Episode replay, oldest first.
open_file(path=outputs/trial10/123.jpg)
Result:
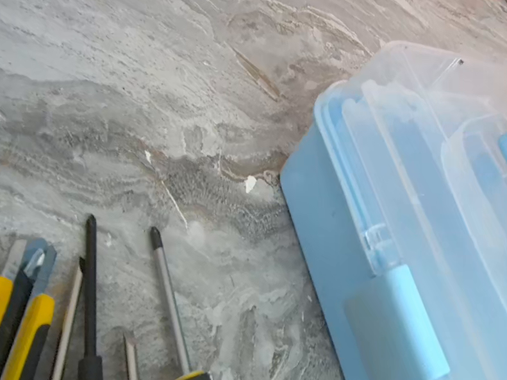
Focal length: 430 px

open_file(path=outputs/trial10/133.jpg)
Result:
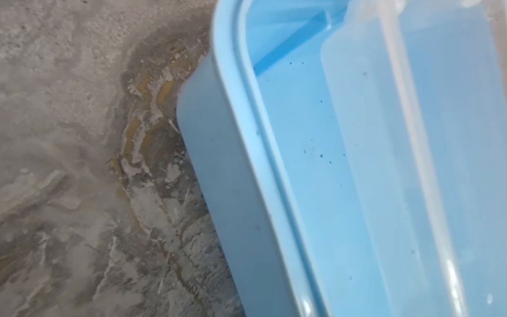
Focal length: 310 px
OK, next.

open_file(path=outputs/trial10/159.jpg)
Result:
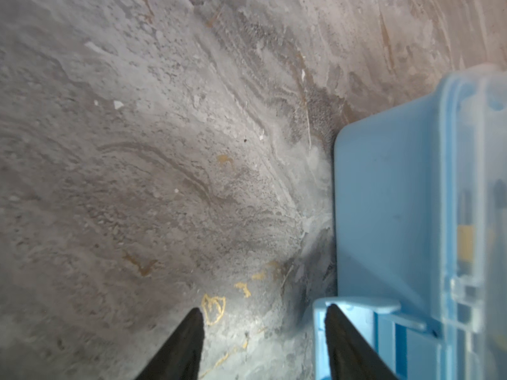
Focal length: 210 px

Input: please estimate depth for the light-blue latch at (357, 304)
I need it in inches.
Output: 4.4
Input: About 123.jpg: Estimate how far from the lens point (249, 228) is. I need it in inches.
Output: 11.1
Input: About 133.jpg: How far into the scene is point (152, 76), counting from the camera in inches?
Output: 5.9
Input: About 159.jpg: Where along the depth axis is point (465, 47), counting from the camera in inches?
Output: 11.2
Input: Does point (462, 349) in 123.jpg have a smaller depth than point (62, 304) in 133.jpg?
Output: No.
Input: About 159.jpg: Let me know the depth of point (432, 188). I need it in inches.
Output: 3.7
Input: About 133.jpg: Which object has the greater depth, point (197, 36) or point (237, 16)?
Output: point (197, 36)
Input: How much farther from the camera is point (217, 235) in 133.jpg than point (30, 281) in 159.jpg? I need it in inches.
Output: 2.7
